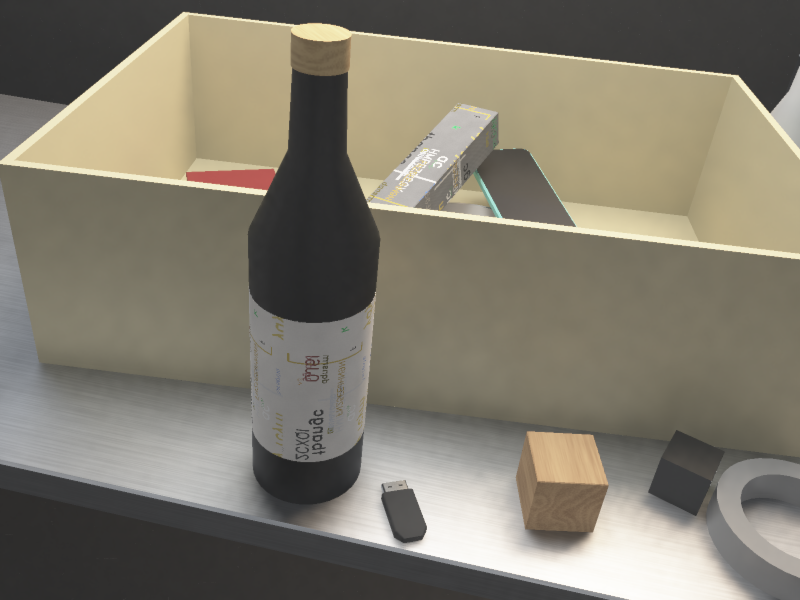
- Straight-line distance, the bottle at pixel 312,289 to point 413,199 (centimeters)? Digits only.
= 30.5
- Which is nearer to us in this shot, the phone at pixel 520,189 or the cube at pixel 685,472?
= cube
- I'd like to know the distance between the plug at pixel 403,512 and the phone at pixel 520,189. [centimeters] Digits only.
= 41.2
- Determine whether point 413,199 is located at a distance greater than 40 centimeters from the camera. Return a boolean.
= True
